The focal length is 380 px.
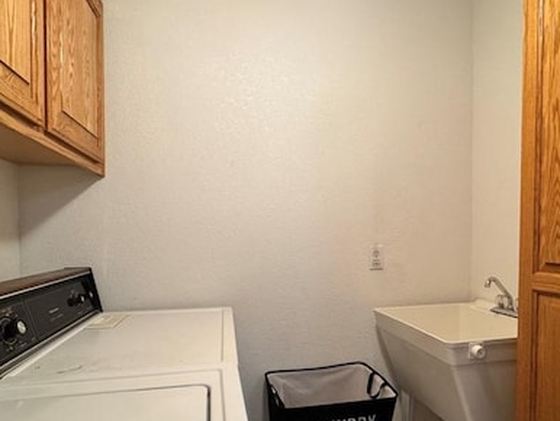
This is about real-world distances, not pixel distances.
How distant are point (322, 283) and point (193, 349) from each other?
34.4 inches

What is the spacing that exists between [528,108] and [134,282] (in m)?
1.62

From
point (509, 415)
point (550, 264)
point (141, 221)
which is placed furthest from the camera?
point (141, 221)

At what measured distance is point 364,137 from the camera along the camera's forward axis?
1894 millimetres

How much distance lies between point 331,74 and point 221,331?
131 centimetres

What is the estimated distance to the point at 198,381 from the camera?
82cm

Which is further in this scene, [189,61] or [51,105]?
[189,61]

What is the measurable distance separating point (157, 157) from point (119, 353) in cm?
95

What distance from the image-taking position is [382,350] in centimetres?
181

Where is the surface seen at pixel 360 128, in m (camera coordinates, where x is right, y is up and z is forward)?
(0.40, 0.39, 1.89)

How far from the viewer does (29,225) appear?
1672 millimetres

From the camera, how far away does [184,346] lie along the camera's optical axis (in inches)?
42.7

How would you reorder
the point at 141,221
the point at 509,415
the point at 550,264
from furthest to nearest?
the point at 141,221 → the point at 509,415 → the point at 550,264

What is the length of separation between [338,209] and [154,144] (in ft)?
2.90

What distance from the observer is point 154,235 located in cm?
172

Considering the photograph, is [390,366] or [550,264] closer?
[550,264]

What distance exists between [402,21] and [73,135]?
1.60 meters

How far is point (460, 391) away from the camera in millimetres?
1218

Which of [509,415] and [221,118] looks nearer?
[509,415]

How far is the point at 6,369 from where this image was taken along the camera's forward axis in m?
0.90

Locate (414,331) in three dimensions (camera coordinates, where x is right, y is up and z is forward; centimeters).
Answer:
(54, -49, 144)

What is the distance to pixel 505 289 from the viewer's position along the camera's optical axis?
65.5 inches

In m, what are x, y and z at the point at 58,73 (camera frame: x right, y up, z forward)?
(-0.65, 0.40, 1.24)
